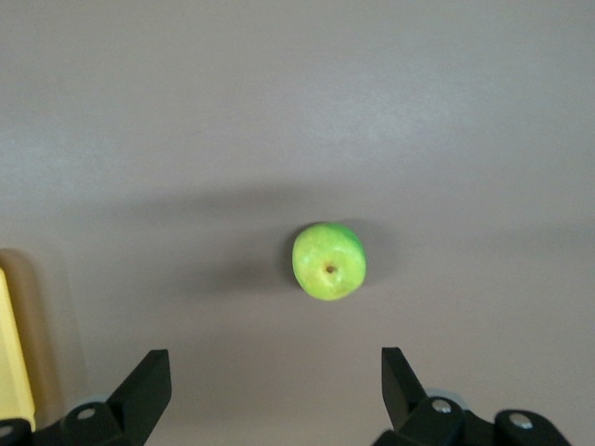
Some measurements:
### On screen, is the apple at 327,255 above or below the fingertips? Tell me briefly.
In the camera image, the apple at 327,255 is above the fingertips.

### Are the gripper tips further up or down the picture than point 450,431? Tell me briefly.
In the picture, the gripper tips appear further up.

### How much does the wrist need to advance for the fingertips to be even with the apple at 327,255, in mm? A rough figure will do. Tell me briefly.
Looks like 197 mm.

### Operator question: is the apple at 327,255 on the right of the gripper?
Yes

